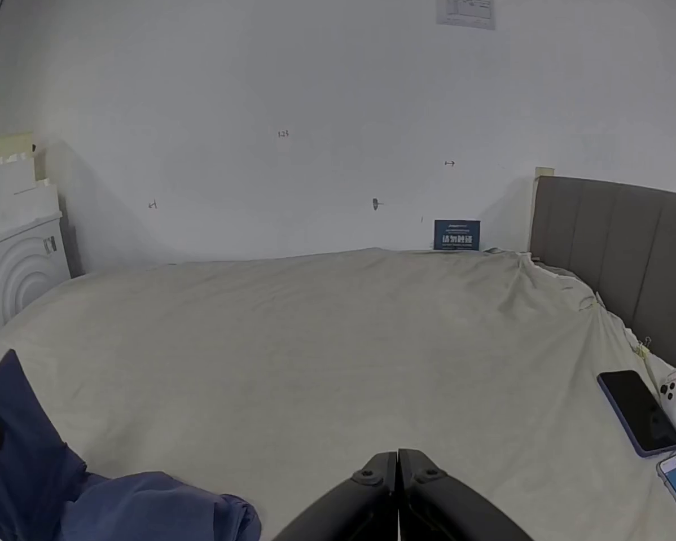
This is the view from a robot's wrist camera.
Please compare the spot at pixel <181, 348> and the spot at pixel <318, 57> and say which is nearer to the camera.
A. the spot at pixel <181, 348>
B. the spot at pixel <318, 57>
A.
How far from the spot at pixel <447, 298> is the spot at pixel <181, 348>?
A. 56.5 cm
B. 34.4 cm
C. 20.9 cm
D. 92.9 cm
A.
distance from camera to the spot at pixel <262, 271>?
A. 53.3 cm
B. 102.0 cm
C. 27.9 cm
B.
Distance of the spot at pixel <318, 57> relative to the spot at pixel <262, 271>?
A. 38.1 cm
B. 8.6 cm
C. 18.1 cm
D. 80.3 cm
D.
